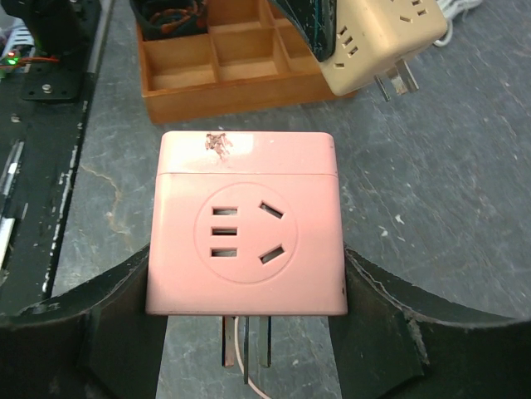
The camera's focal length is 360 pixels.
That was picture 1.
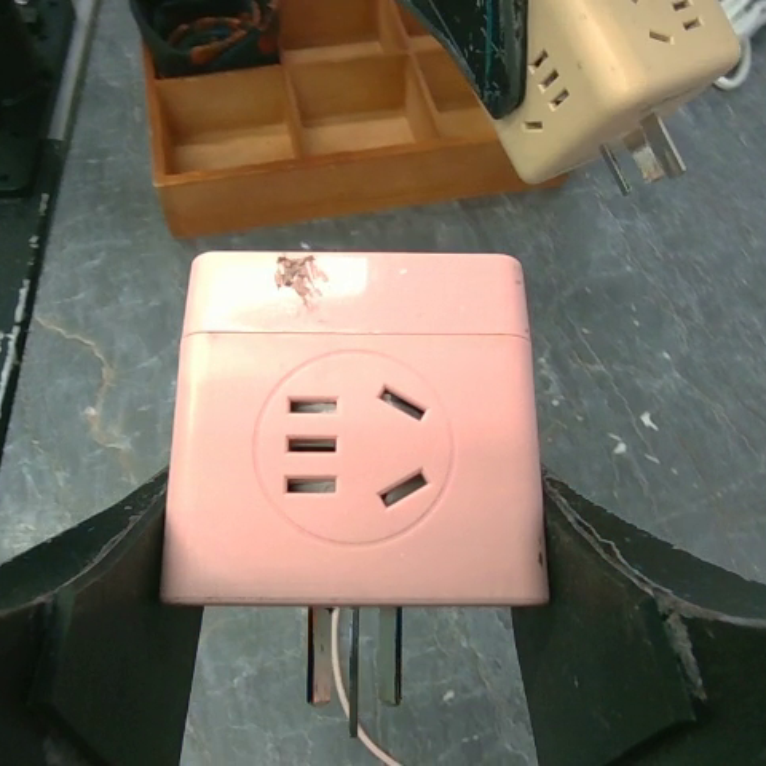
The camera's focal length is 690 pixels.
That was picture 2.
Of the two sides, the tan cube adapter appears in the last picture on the right.
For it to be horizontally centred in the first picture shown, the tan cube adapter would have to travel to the left.
